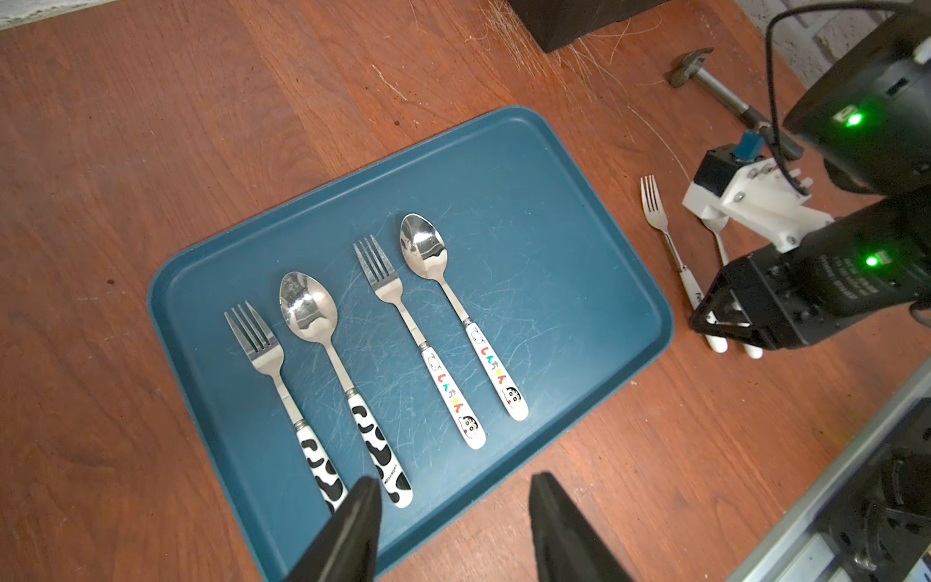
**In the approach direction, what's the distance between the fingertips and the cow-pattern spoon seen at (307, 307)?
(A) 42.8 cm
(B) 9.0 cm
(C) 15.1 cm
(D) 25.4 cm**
(C) 15.1 cm

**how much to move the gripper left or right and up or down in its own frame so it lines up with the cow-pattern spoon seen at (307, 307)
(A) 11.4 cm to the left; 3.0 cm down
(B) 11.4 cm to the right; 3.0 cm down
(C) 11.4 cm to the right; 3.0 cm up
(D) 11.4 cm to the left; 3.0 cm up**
(A) 11.4 cm to the left; 3.0 cm down

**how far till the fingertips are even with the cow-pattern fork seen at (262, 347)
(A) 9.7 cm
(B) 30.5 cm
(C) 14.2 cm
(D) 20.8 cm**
(C) 14.2 cm

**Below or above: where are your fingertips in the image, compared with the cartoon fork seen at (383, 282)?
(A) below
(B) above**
(A) below

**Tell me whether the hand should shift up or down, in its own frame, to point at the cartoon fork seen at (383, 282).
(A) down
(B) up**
(A) down

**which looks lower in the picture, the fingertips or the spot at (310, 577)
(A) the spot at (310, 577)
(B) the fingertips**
(A) the spot at (310, 577)

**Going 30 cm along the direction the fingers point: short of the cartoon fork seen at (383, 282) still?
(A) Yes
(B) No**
(B) No

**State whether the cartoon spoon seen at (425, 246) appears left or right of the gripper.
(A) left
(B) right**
(A) left

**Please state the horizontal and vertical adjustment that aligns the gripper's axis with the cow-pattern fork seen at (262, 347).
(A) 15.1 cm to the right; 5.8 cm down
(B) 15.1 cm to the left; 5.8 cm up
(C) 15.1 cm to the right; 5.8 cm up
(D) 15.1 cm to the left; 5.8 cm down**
(D) 15.1 cm to the left; 5.8 cm down

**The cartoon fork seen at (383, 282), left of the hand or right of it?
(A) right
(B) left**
(B) left

